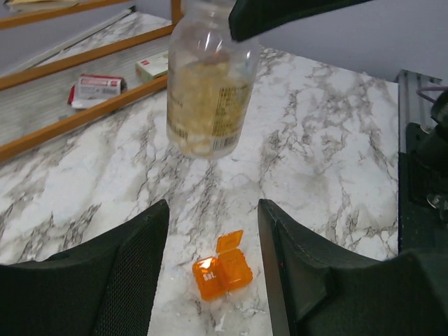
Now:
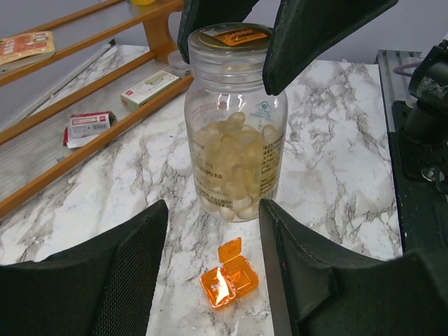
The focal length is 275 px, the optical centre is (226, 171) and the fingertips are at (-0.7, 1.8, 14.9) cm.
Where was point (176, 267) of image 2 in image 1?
[168, 250]
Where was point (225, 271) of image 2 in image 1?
[219, 262]
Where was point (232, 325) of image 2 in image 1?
[218, 318]
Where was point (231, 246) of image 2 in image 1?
[230, 238]
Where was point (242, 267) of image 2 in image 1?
[237, 260]
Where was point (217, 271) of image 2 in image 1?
[211, 260]
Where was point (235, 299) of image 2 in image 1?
[225, 292]
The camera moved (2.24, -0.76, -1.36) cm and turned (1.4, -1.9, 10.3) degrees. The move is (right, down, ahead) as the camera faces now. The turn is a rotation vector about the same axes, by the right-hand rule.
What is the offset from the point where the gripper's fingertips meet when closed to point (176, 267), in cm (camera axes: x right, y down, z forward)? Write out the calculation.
Same point in image 1: (168, 250)
Lens distortion: small
With the camera's turn undone = (168, 250) rotated by (-1.4, 1.9, -10.3) degrees = (193, 265)
Shift in x = 193 - 176 = 17 px
Pixels from centre = 193 - 226 = -33 px
Depth = (focal length × move right - pixels from centre × move ahead) / shift = (275 × 2.24 - (-33) × (-1.36)) / 17 = (616 - 44.88) / 17 = 571.12 / 17 = 33.6 cm
Right of the camera = (x - centre x) × depth / focal length = (176 - 226) × 33.6 / 275 = -6.1 cm
Down from the camera = (y - centre y) × depth / focal length = (267 - 171) × 33.6 / 275 = 11.7 cm
Offset = (right, down, depth) - fingertips = (-6.1, 11.7, 33.6) - (-0.7, 1.8, 14.9) = (-5.4, 9.9, 18.7) cm
Between the fingers? no
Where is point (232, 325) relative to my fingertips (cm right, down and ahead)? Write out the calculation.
Same point in image 1: (218, 318)
Lens distortion: small
With the camera's turn undone = (218, 318) rotated by (-1.4, 1.9, -10.3) degrees = (254, 325)
Shift in x = 254 - 232 = 22 px
Pixels from centre = 254 - 226 = 28 px
Depth = (focal length × move right - pixels from centre × move ahead) / shift = (275 × 2.24 - 28 × (-1.36)) / 22 = (616 - (-38.08)) / 22 = 654.08 / 22 = 29.7 cm
Right of the camera ≈ 0.7 cm
Down from the camera ≈ 16.8 cm
Offset = (right, down, depth) - fingertips = (0.7, 16.8, 29.7) - (-0.7, 1.8, 14.9) = (1.4, 15.0, 14.8) cm
Between the fingers? no
